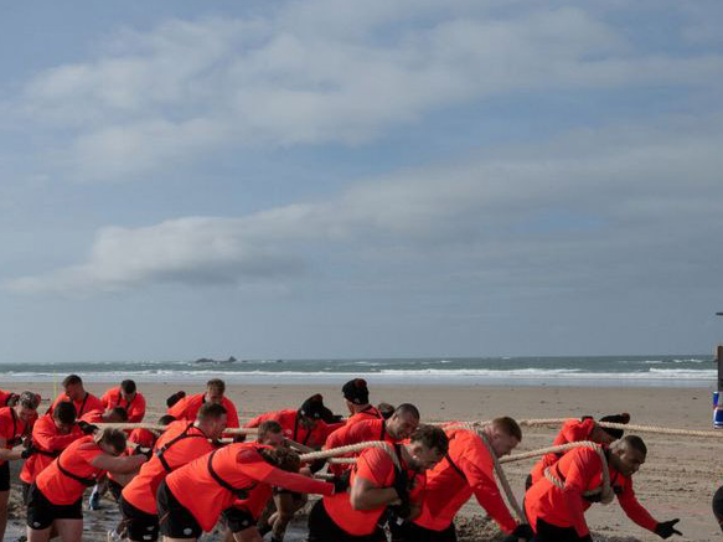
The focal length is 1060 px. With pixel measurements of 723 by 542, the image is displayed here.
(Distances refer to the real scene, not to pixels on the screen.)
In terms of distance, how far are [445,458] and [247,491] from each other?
1336mm

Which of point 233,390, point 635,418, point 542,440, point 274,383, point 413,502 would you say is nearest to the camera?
point 413,502

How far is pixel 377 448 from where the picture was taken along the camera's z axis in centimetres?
644

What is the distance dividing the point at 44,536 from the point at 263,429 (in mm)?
2118

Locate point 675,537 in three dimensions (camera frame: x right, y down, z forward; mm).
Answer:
(2953, 2523, 10056)

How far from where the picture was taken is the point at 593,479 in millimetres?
7539

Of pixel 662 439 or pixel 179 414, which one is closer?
pixel 179 414

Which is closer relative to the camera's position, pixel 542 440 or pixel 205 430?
pixel 205 430

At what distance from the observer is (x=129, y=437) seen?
919 centimetres

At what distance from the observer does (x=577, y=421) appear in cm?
850

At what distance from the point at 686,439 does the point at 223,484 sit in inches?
545

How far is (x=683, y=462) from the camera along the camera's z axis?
15765 millimetres

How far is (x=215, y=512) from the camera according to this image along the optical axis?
6.82 m

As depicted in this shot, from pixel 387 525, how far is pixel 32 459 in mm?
3203

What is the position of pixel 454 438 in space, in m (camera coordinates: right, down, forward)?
(0.66, 1.19, 7.51)

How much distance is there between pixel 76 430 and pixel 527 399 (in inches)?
1029

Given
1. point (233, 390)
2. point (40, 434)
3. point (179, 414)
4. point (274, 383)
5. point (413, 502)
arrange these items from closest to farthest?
point (413, 502) → point (40, 434) → point (179, 414) → point (233, 390) → point (274, 383)

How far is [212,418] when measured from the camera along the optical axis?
23.1 feet

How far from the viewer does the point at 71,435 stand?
8.56 metres

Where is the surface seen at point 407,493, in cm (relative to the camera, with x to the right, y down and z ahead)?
(29, 140, 664)

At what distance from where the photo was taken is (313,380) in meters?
55.9

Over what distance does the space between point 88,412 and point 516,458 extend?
5343 millimetres

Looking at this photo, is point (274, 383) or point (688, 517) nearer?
point (688, 517)
